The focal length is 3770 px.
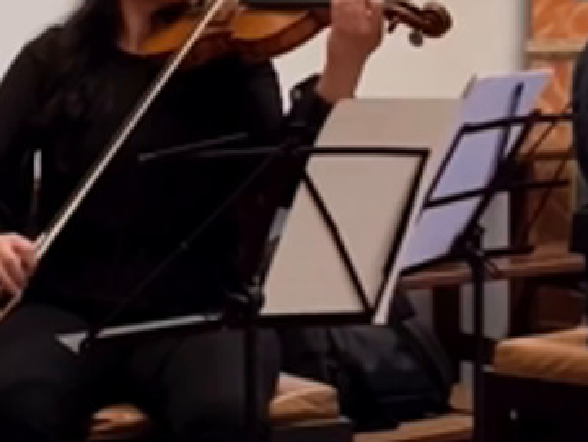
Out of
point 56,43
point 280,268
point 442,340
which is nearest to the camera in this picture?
point 280,268

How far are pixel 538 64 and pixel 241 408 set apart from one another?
3.54 meters

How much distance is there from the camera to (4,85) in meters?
4.96

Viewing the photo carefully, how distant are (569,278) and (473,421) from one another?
4.13ft

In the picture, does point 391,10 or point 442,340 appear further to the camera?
point 442,340

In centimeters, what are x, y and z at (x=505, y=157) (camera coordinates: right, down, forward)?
(27, -8, 475)

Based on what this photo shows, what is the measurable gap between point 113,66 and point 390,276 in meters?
0.77

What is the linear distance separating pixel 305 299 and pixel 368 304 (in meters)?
0.08

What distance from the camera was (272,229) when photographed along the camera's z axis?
4303 millimetres

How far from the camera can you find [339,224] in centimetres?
418

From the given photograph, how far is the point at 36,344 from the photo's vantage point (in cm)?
474

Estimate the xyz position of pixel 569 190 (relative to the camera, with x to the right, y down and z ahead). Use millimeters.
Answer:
(552, -62, 7594)

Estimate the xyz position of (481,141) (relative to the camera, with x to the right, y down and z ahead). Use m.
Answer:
(0.23, -0.10, 4.64)

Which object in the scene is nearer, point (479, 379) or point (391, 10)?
point (391, 10)

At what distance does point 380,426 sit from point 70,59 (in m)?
1.56

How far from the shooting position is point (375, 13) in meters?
4.49

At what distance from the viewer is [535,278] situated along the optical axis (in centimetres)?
728

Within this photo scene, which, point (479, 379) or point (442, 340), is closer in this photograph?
point (479, 379)

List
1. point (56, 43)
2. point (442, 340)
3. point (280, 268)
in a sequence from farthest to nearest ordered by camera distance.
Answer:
1. point (442, 340)
2. point (56, 43)
3. point (280, 268)

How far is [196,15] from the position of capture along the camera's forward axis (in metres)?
4.79

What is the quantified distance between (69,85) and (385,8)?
58 centimetres

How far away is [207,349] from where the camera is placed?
15.5ft

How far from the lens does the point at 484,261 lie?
16.7ft
